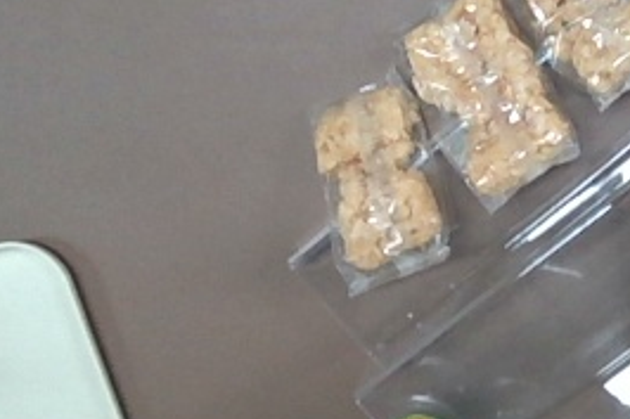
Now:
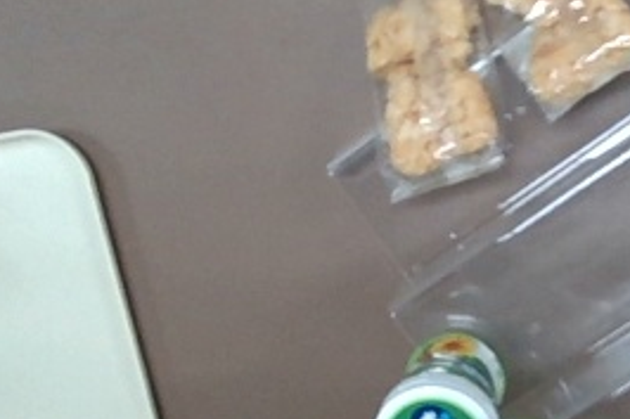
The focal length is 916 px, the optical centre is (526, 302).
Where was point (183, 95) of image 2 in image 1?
[150, 200]
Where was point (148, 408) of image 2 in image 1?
out of view
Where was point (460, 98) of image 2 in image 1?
[405, 197]
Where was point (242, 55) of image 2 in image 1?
[202, 160]
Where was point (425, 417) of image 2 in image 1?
out of view
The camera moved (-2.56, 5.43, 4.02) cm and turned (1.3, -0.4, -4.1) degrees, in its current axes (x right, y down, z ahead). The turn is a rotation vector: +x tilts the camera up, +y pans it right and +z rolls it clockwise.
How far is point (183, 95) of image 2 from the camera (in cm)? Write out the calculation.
Same point in image 1: (150, 200)
Lens distortion: small
Without the rotation = (150, 200) rotated by (-1.3, 0.4, 4.1) degrees = (166, 195)
Disparity in y = 195 - 95 = 100 px
Pixels from centre = 195 - 302 = -107 px
Depth = (focal length × move down - pixels from centre × move ahead) / disparity = (916 × 5.43 - (-107) × 4.02) / 100 = (4973.88 - (-430.14)) / 100 = 5404.02 / 100 = 54.0 cm
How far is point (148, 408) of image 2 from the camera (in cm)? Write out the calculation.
Same point in image 1: out of view, so can't triangulate
Estimated depth ≈ 58.0 cm
